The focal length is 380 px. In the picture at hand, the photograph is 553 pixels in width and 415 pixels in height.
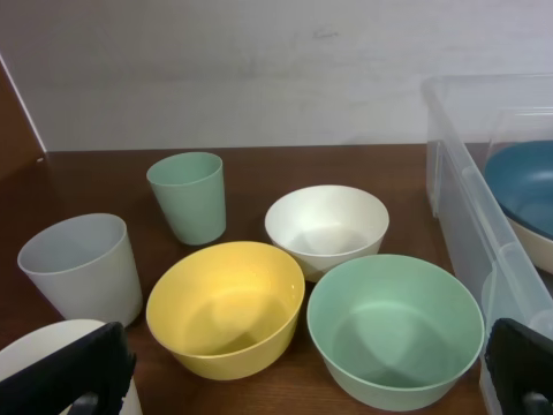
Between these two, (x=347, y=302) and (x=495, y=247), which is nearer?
(x=495, y=247)

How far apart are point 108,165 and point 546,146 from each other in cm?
63.4

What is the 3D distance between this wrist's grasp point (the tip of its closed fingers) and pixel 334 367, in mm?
144

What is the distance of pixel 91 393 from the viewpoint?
0.084 meters

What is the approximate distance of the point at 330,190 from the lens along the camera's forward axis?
0.407 meters

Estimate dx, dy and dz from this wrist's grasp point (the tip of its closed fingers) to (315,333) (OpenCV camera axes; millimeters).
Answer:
(18, 53, 160)

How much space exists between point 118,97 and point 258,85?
0.238 meters

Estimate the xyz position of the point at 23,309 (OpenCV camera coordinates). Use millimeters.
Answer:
(-234, 95, 371)

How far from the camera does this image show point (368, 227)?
385 mm

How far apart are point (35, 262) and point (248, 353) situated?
0.632 feet

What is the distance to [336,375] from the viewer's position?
0.746 feet

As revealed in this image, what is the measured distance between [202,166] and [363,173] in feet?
0.755

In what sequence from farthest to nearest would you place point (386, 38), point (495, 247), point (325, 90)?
point (325, 90)
point (386, 38)
point (495, 247)

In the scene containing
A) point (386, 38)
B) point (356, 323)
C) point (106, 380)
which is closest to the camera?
point (106, 380)

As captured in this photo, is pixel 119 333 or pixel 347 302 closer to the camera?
pixel 119 333

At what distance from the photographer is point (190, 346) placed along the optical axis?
0.290 meters

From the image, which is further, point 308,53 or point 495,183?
point 308,53

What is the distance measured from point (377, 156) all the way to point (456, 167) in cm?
29.6

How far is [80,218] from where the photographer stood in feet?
1.094

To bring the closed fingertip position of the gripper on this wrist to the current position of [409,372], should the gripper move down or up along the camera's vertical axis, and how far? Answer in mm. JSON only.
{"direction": "down", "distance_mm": 85}

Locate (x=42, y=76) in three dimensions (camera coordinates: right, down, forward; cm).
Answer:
(-37.9, -21.3, 64.6)

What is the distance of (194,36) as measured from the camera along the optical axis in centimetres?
56.9

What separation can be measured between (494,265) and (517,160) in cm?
26.9

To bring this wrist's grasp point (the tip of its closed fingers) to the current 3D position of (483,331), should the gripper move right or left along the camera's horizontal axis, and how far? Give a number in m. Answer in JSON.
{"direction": "right", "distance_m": 0.122}

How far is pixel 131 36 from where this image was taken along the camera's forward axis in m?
0.586

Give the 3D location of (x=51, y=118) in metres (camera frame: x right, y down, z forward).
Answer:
(-0.386, -0.154, 0.684)

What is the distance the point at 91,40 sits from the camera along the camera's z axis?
1.968ft
